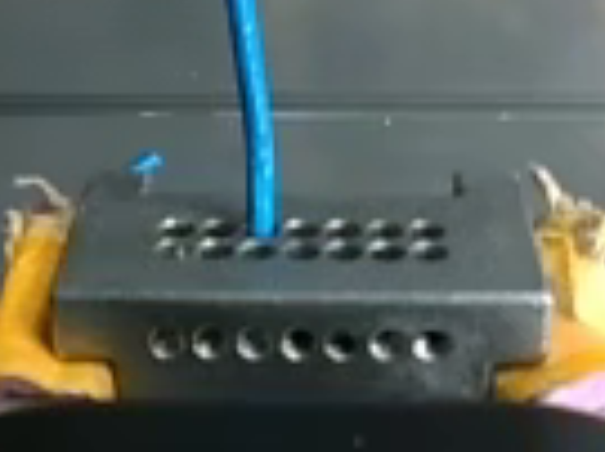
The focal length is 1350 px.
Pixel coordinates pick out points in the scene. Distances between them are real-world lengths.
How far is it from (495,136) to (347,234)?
121mm

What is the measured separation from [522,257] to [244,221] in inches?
1.03

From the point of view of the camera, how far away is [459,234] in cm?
12.4

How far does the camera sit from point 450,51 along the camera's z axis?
23.9 centimetres

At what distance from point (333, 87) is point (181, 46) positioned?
0.098 feet

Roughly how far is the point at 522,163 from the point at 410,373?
0.425 feet

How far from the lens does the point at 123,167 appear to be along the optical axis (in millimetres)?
258

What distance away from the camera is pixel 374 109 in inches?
9.64

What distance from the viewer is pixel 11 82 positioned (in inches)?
10.28

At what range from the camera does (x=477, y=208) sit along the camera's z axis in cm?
12.8

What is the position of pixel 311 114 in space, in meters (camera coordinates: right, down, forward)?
(0.002, -0.021, 0.248)

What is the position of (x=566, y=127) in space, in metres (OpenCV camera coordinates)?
(0.047, -0.017, 0.237)

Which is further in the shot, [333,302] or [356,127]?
[356,127]

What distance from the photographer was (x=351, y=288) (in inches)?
4.55

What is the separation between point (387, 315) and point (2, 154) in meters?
0.17

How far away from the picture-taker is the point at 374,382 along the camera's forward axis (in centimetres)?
11.8

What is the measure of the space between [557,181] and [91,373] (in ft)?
0.46

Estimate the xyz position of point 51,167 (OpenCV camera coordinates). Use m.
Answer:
(-0.049, -0.011, 0.263)

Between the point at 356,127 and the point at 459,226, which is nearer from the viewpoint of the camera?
the point at 459,226

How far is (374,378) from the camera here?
117mm

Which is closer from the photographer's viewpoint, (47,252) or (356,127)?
(47,252)
